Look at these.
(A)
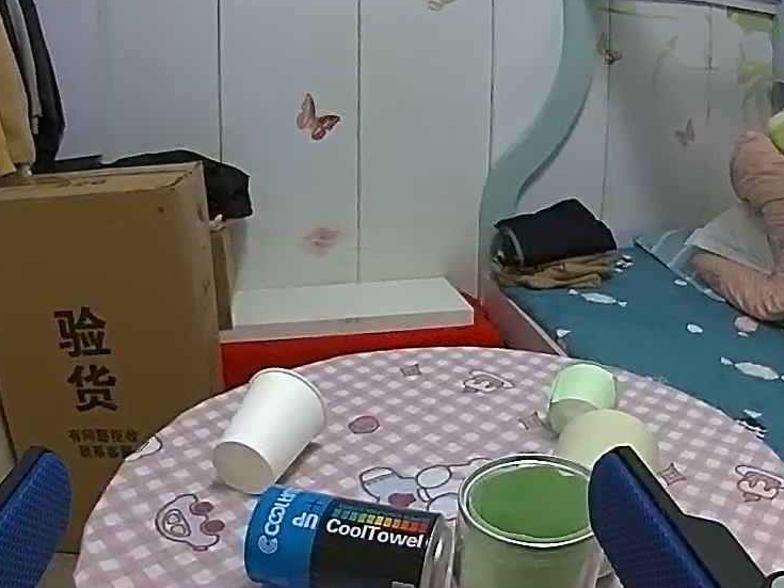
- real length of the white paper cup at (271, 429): 10.5 cm
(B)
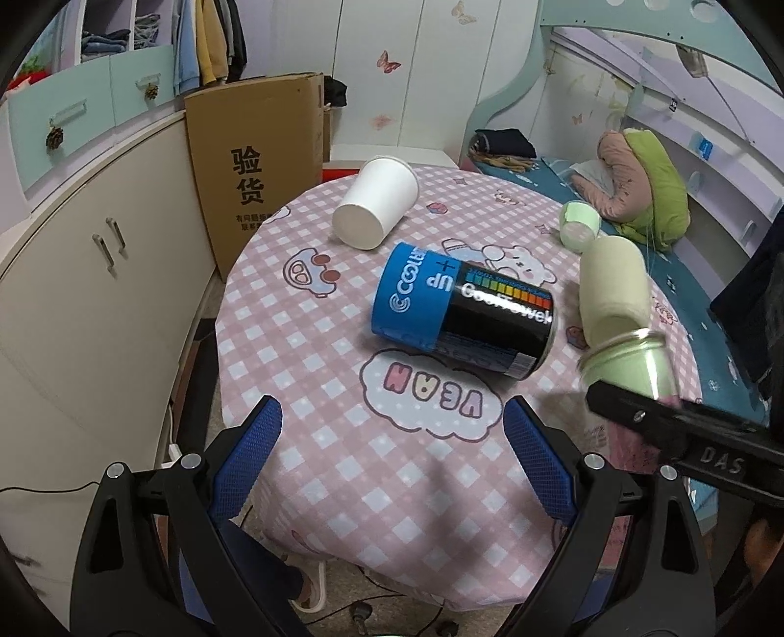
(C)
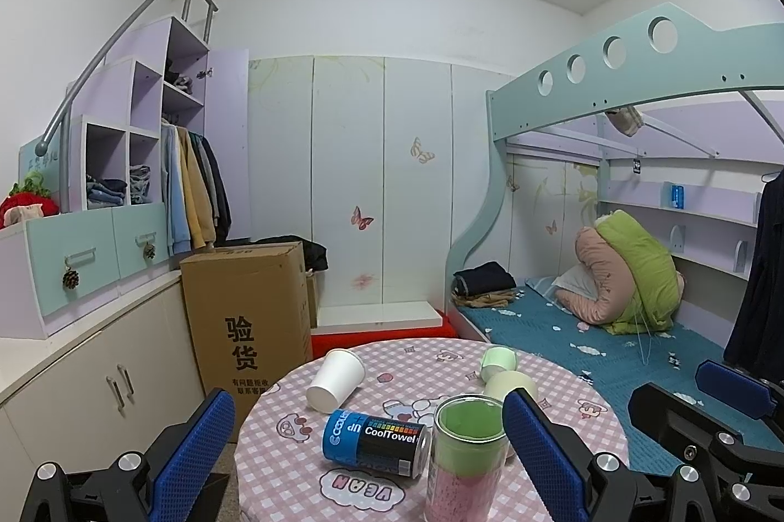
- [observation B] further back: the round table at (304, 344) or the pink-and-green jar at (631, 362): The round table
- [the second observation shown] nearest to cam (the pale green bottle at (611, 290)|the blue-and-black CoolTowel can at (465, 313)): The blue-and-black CoolTowel can
